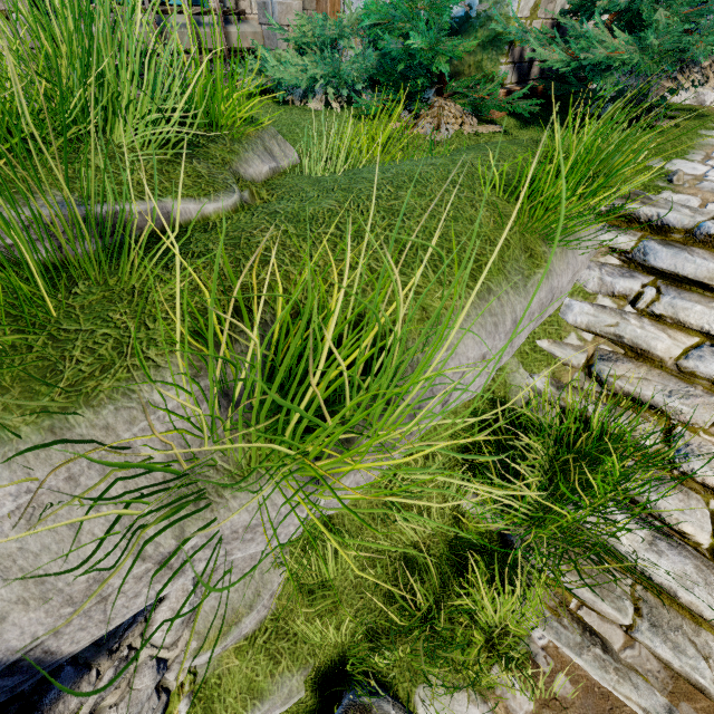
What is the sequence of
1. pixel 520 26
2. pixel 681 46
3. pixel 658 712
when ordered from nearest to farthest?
pixel 658 712, pixel 681 46, pixel 520 26

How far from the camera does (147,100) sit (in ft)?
6.43

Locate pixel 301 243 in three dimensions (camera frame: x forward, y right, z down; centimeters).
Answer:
(180, -28, -57)

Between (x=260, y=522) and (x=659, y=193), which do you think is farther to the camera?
(x=659, y=193)

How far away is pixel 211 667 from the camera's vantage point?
2.41 metres

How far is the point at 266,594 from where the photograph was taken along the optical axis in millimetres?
2516

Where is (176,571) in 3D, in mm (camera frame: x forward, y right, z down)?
(1015, -512, 610)

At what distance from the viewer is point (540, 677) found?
6.86ft

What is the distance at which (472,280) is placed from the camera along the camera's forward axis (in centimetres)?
183

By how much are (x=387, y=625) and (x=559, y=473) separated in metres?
1.54

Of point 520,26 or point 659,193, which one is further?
point 520,26

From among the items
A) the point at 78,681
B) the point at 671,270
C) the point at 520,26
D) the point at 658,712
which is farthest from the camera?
the point at 520,26

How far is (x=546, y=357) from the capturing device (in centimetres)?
297

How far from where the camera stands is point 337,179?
2.61 meters

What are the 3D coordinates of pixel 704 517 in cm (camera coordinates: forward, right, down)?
(233, 227, 105)

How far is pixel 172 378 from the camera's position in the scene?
1.16 meters

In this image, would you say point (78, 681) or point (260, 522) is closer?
point (260, 522)

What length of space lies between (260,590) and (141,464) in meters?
2.17

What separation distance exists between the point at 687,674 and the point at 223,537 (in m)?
2.82

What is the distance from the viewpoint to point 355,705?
7.14 feet

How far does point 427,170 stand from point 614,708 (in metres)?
3.64

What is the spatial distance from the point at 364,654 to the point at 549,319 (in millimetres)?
2904

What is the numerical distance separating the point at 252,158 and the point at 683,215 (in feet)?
11.4
